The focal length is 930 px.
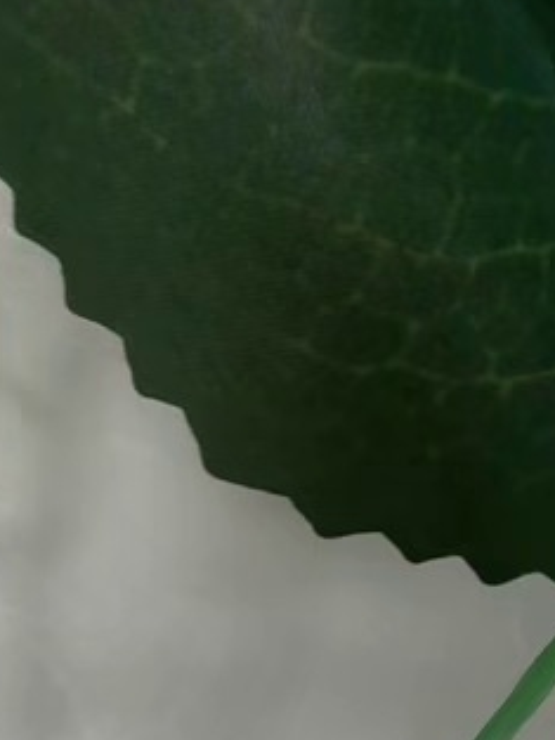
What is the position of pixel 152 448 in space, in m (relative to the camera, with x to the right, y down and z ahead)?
(-0.020, 0.013, 0.151)

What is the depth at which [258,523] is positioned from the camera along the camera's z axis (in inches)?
6.03

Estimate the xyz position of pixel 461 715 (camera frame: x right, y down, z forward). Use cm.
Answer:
(3.3, 6.1, 15.9)

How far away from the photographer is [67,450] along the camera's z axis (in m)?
0.151

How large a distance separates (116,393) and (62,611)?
1.56 inches

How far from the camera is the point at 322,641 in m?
0.157

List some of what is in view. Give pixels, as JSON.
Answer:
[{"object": "broad leaf", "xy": [286, 135]}]

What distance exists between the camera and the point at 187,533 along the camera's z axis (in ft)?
0.504

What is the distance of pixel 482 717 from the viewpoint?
15.9 centimetres

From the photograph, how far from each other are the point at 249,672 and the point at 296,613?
0.014 metres

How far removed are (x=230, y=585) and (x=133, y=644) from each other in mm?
20

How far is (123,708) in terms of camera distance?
159 mm

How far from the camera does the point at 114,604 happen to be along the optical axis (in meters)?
0.156

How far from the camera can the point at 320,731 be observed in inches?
6.29
